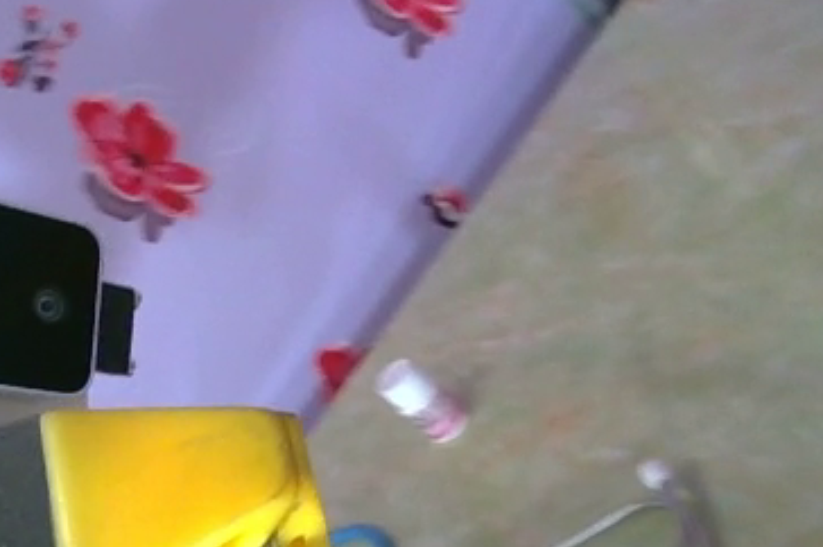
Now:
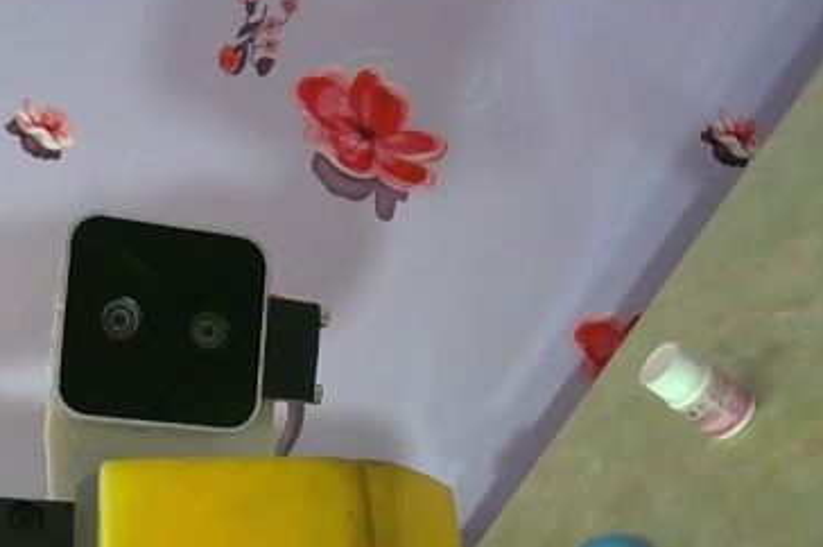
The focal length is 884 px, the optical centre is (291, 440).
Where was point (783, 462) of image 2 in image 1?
[488, 457]
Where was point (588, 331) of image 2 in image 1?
[327, 358]
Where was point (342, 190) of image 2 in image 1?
[112, 210]
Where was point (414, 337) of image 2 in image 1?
[173, 354]
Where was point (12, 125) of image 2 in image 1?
out of view
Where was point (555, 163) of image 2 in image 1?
[303, 208]
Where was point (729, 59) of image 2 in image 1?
[445, 138]
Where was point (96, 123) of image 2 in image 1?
out of view
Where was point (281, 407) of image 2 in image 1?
moved
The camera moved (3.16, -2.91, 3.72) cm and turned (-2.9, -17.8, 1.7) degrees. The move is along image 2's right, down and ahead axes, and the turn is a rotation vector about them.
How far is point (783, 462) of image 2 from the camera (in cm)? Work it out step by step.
Match in image 1: (488, 457)
Lens distortion: small
With the camera's turn undone = (488, 457) rotated by (2.9, 17.8, -1.7) degrees = (809, 400)
Shift in y = 400 - 462 = -62 px
Pixels from centre = 400 - 440 = -40 px
Depth = (focal length · move down - pixels from centre · move ahead) / shift = (884 · (-2.91) - (-40) · 3.72) / (-62) = (-2572.44 - (-148.8)) / (-62) = -2423.64 / (-62) = 39.1 cm
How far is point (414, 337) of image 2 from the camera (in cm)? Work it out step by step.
Match in image 1: (173, 354)
Lens distortion: small
With the camera's turn undone = (173, 354) rotated by (2.9, 17.8, -1.7) degrees = (447, 307)
Shift in x = 447 - 414 = 33 px
Pixels from centre = 447 - 291 = 156 px
Depth = (focal length · move right - pixels from centre · move ahead) / shift = (884 · 3.16 - 156 · 3.72) / 33 = (2793.44 - 580.32) / 33 = 2213.12 / 33 = 67.1 cm
